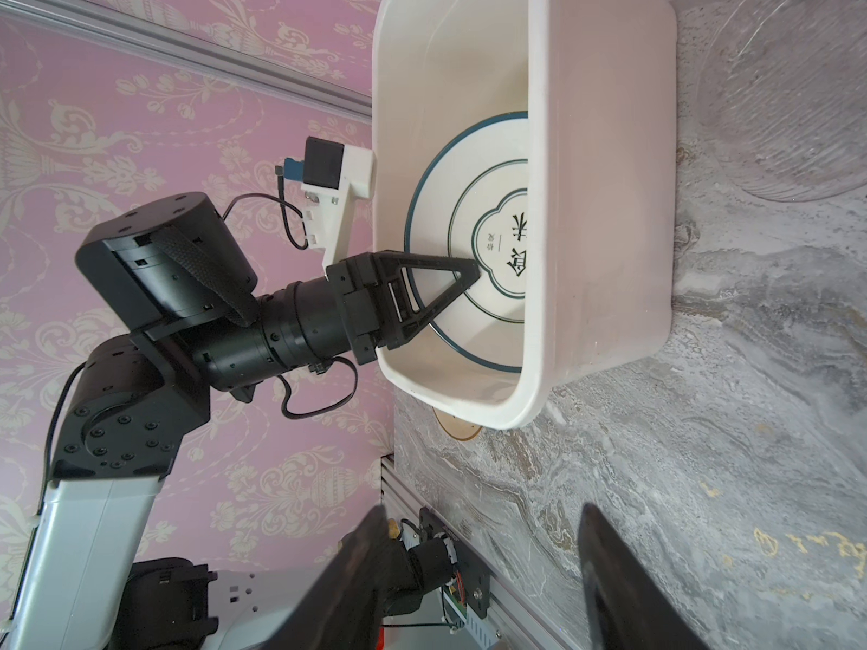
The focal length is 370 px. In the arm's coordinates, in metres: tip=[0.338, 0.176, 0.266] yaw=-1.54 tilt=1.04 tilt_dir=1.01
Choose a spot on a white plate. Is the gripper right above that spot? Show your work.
White plate: pixel (465, 220)
Going straight down, the gripper lands at: (784, 405)
Error right in the image ≈ -0.199 m
Error up in the image ≈ 0.142 m
Image right, in the arm's axes = (cos(yaw), sin(yaw)) = (cos(-1.54), sin(-1.54)) = (0.031, -1.000)
Image up, in the arm's axes = (-sin(yaw), cos(yaw)) = (1.000, 0.031)
Move = error right × image right + error up × image up = -0.199 × (0.031, -1.000) + 0.142 × (1.000, 0.031) = (0.136, 0.203) m
Goal = tip + move = (0.338, 0.176) + (0.136, 0.203) = (0.474, 0.379) m
Distance to move = √(0.136² + 0.203²) = 0.244 m
Lined up (within 0.02 m)? 0.244 ≥ 0.02, so no
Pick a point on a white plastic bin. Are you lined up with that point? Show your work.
White plastic bin: pixel (577, 62)
Going straight down, the gripper lands at: (784, 405)
Error right in the image ≈ -0.045 m
Error up in the image ≈ 0.181 m
Image right, in the arm's axes = (cos(yaw), sin(yaw)) = (cos(-1.54), sin(-1.54)) = (0.031, -1.000)
Image up, in the arm's axes = (-sin(yaw), cos(yaw)) = (1.000, 0.031)
Move = error right × image right + error up × image up = -0.045 × (0.031, -1.000) + 0.181 × (1.000, 0.031) = (0.180, 0.051) m
Goal = tip + move = (0.338, 0.176) + (0.180, 0.051) = (0.518, 0.227) m
Distance to move = √(0.180² + 0.051²) = 0.187 m
Lined up (within 0.02 m)? 0.187 ≥ 0.02, so no
